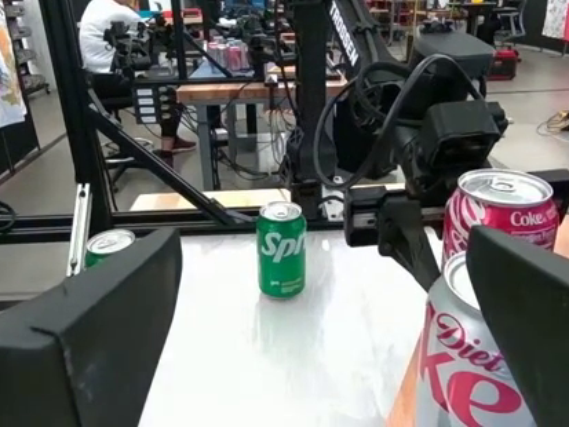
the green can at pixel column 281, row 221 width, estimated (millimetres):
61
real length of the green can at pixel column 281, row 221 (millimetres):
137
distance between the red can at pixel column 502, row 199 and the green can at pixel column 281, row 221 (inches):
13
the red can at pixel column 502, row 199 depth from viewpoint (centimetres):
27
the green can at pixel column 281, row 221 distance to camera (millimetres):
571
